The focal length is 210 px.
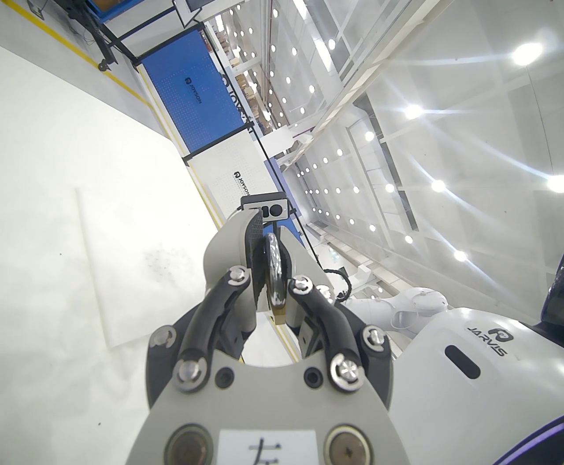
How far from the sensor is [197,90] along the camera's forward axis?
9.948 ft

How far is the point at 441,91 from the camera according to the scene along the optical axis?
3094mm

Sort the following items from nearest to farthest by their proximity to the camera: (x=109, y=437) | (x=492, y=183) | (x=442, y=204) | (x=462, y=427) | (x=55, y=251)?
(x=109, y=437), (x=55, y=251), (x=462, y=427), (x=492, y=183), (x=442, y=204)

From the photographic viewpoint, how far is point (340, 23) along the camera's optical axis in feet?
12.24

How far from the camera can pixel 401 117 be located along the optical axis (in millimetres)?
3923

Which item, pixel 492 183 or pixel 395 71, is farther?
pixel 395 71

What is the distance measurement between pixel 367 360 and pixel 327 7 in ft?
19.16

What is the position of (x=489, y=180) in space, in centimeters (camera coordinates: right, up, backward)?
(336.6, 81.5, -306.1)

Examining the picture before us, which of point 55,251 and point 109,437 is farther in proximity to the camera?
point 55,251

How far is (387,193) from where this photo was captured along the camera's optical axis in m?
5.15

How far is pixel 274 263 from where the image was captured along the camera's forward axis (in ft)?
0.35

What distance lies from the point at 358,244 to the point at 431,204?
9.711 ft

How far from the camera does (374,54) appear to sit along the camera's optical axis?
3.31 meters

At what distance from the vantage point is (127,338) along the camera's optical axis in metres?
0.23

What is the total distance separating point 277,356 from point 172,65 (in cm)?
463.2

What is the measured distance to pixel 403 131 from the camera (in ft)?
13.12

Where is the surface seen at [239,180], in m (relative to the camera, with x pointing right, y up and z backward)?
(-0.536, 0.817, -3.289)

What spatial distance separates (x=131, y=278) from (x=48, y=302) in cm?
10.6

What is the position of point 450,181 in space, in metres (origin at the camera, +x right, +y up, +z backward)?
(3.174, 0.921, -3.630)

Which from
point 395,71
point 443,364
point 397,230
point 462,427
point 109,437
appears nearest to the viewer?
point 109,437

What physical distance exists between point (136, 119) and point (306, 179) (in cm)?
550.9

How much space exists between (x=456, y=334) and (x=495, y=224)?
4.42 meters
